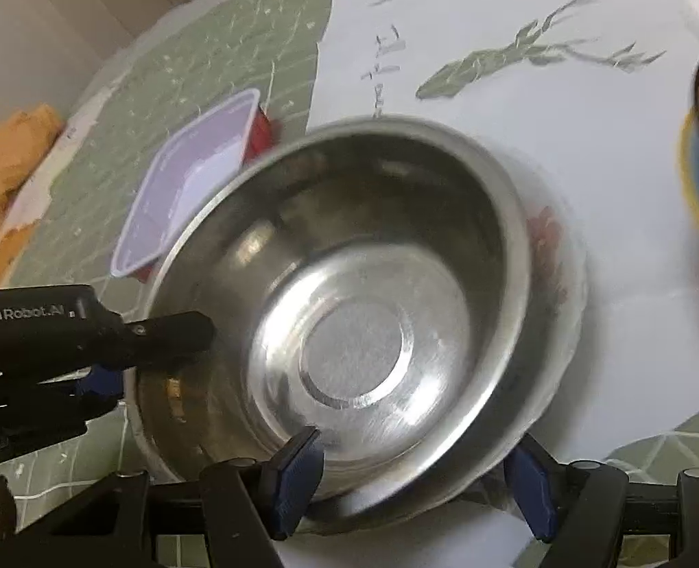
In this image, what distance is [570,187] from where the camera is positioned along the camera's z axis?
0.218 meters

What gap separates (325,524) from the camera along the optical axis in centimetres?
12.2

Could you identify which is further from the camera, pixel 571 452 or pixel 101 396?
pixel 101 396

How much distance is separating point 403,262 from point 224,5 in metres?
0.928

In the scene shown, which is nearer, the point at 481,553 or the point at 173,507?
the point at 173,507

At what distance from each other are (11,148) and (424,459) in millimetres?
1255

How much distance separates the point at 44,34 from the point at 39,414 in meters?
1.671

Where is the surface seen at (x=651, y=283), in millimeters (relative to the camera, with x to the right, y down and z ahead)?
(114, -2, 171)

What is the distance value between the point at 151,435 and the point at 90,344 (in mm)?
42

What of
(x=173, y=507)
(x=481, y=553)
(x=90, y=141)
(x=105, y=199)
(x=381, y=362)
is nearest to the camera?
(x=173, y=507)

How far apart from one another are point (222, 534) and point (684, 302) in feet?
0.560

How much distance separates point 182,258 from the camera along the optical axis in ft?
0.697

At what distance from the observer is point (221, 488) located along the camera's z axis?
0.276 feet

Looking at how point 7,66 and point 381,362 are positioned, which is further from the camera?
point 7,66

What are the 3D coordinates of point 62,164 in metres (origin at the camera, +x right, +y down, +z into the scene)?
(-0.529, -0.221, 0.814)

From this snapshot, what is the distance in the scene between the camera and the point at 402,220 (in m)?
0.195

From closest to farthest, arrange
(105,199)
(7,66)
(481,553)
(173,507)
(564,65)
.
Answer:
(173,507) → (481,553) → (564,65) → (105,199) → (7,66)

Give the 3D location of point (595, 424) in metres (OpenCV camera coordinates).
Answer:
(0.080, 0.046, 0.151)

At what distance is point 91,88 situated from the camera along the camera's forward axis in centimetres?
120.7

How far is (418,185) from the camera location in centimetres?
18.4

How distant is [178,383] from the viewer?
0.619ft

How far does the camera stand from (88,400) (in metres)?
0.218

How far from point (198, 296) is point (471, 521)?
0.141 m
